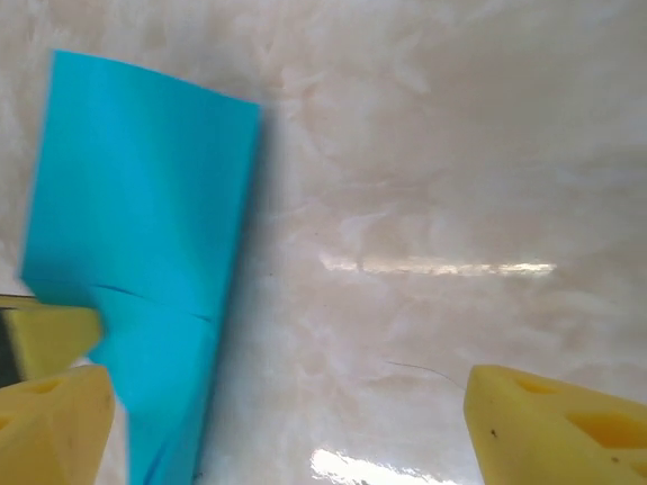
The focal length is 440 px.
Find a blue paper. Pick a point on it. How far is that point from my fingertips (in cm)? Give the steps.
Where the fingertips would meet: pixel (290, 386), depth ~ 9.3 cm
Blue paper: pixel (147, 155), depth ~ 18.0 cm
Ahead = object depth - fingertip depth = 18.0 - 9.3 = 8.7 cm
Right of the fingertips ~ -5.7 cm
Down from the fingertips ~ -6.1 cm
Total distance = sqrt(ahead**2 + right**2 + down**2) = sqrt(8.7**2 + (-5.7)**2 + (-6.1)**2) = 12.1 cm
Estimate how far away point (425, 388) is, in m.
0.165
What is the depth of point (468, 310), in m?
0.158
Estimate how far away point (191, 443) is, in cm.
20.8
